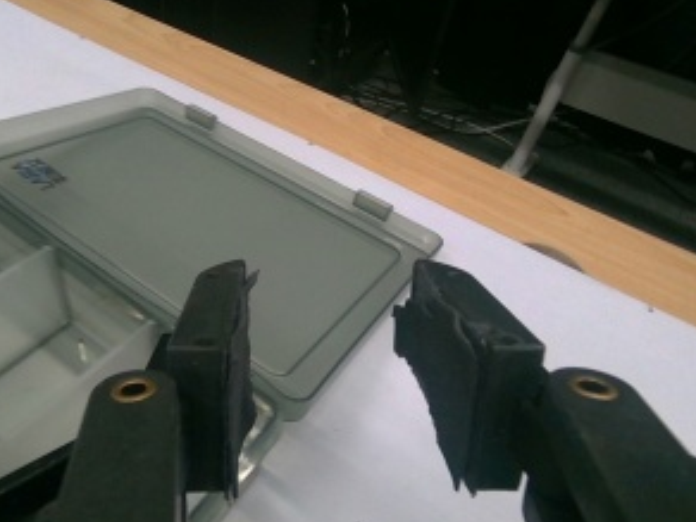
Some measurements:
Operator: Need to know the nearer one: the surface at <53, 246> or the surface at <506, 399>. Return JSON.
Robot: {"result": "surface at <506, 399>"}
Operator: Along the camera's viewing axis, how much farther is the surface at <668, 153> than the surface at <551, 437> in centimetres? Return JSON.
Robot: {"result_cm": 172.7}
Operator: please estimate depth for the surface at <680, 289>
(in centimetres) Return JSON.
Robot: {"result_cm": 32.0}
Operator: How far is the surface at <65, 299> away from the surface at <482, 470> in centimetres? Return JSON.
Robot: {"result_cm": 16.1}
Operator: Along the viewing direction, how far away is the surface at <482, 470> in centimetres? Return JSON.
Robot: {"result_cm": 7.9}
